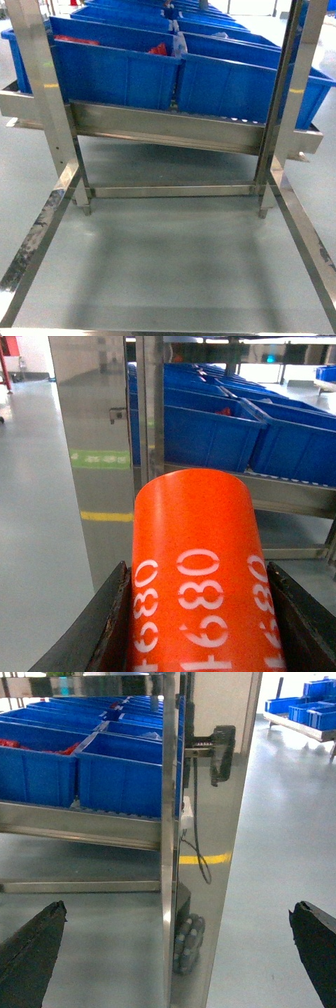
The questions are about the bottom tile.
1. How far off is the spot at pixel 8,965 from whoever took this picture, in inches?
Around 3 in
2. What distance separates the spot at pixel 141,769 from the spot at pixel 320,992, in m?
Around 0.80 m
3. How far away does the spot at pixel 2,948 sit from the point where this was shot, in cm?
Around 7 cm
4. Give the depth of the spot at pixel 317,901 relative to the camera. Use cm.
Around 100 cm
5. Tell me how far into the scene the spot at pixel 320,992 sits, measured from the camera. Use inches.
Around 3 in
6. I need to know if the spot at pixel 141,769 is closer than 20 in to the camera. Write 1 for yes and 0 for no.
0
